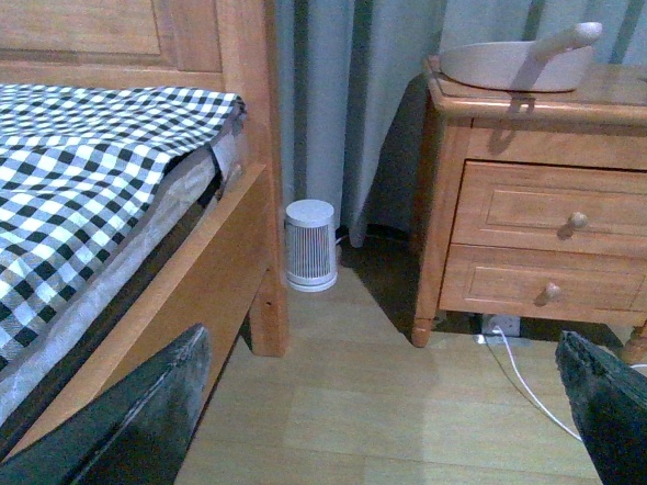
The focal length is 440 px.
Need the left-right offset of the black-and-white checked cover near [82, 155] wrt the fingertips. [cm] Answer: Left: 22.9 cm.
How much approach distance remains between the fingertips and the black-and-white checked cover near [82, 155], in cm? Answer: 28.2 cm.
